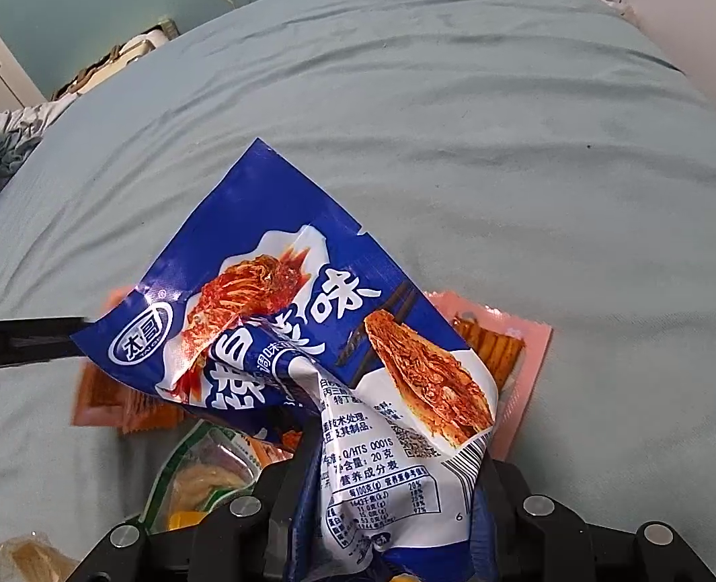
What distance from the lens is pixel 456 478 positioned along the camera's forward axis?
0.291 feet

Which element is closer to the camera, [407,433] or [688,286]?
[407,433]

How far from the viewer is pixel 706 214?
219mm

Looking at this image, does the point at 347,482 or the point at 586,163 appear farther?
the point at 586,163

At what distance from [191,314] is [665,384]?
0.745ft

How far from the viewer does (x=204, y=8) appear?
4.403 feet

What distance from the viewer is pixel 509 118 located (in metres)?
0.309

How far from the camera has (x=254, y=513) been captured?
7.4cm

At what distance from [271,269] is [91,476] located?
252 millimetres

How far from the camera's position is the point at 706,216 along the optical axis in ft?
0.717

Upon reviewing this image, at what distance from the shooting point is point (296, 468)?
0.292 feet

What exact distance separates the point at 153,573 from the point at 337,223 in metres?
0.114

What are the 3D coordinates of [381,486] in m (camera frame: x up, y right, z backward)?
(-0.043, 0.005, -0.086)

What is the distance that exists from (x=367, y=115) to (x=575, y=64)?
0.214 metres

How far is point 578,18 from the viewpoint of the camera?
38.6 cm

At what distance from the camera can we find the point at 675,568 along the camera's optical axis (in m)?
0.046

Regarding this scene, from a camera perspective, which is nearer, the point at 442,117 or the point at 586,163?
the point at 586,163

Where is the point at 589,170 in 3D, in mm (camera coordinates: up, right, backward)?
(90, 164, -262)

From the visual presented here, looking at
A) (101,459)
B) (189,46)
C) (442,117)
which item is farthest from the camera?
(189,46)

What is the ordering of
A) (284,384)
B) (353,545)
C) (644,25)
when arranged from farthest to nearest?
(644,25)
(284,384)
(353,545)

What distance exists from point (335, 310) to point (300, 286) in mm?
15

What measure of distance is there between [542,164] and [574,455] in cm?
20.1

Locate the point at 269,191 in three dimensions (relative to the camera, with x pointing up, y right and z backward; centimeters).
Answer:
(3.6, -3.2, -14.6)
